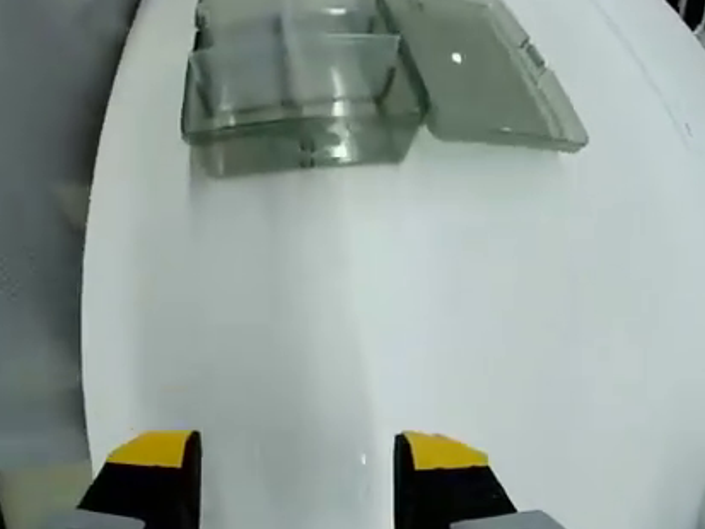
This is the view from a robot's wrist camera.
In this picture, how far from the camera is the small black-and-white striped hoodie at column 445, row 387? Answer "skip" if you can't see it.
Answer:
skip
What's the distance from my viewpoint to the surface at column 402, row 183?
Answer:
Estimated at 7.7 inches.
